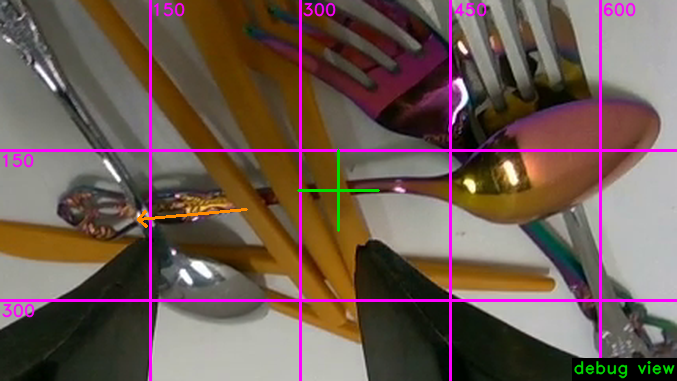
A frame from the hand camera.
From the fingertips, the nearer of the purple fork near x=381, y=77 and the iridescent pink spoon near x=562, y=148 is the purple fork.
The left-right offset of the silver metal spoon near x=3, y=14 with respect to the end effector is 5.8 centimetres to the left.
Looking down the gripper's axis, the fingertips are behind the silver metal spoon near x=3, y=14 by 3.9 centimetres.
